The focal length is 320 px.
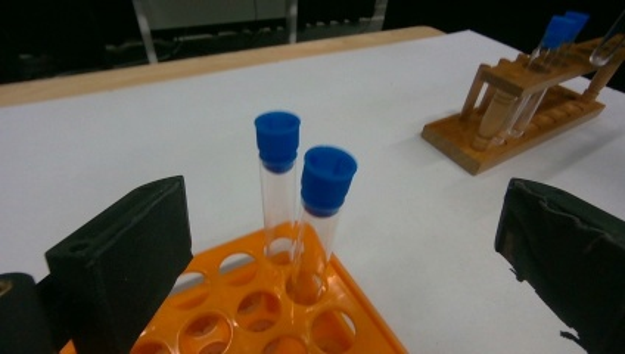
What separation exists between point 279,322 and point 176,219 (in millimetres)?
73

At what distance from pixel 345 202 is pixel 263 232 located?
100 mm

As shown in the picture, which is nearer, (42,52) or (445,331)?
(445,331)

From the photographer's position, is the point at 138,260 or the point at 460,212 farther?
the point at 460,212

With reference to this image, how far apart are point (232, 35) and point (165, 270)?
230.7cm

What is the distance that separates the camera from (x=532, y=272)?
0.074 metres

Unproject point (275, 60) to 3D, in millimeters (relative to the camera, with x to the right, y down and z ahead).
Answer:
(-57, -175, 481)

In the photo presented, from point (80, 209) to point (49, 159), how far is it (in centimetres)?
7.3

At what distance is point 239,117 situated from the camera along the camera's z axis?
1.069 ft

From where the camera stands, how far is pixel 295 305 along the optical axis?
5.35 inches

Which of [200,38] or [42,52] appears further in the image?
[200,38]

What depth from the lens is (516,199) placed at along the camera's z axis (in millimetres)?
77

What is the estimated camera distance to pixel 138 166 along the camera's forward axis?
10.34 inches

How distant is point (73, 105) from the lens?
321 millimetres

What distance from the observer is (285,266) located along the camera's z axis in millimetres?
151

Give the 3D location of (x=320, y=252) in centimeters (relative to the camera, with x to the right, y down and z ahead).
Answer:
(0.3, 2.8, 12.1)

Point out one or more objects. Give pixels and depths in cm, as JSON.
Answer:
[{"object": "orange rack", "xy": [257, 310], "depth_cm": 13.9}]

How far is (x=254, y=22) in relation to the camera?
84.23 inches
